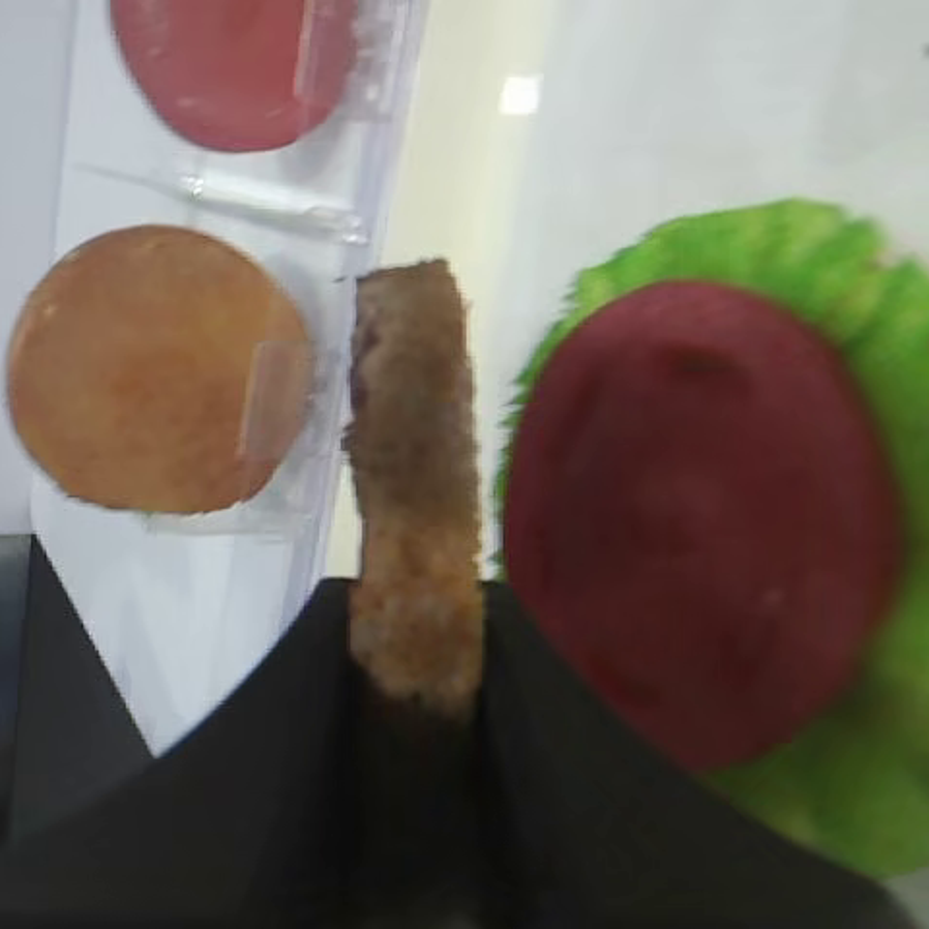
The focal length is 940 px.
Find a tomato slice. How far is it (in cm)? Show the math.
Location: (701, 517)
Edge pixels: (552, 358), (858, 663)
Size in pixels = sqrt((858 - 552)**2 + (663 - 358)**2) = 432 px
Physical size ~ 7.6 cm
Depth = focal length * physical size / size in pixels = 940 * 7.6 / 432 = 16.5 cm
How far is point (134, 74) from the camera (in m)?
0.284
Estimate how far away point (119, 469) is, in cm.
29.9
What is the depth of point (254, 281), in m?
0.307
